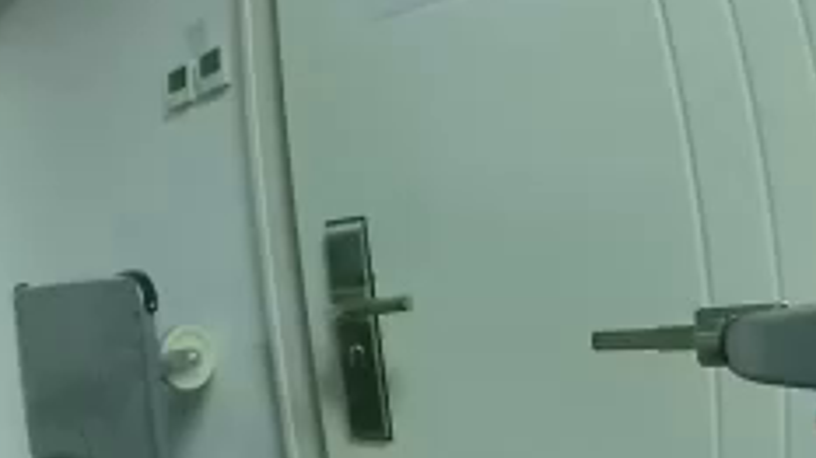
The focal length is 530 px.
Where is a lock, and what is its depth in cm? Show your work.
Location: (351, 330)
Endpoints: (355, 219), (389, 437)
Size in the image = sqrt((389 - 355)**2 + (437 - 219)**2) = 221 px
Real size ~ 32.2 cm
Distance = focal length * real size / size in the image = 530 * 32.2 / 221 = 77.2 cm
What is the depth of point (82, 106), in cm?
129.6
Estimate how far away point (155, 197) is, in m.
1.098
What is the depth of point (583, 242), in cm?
61.7
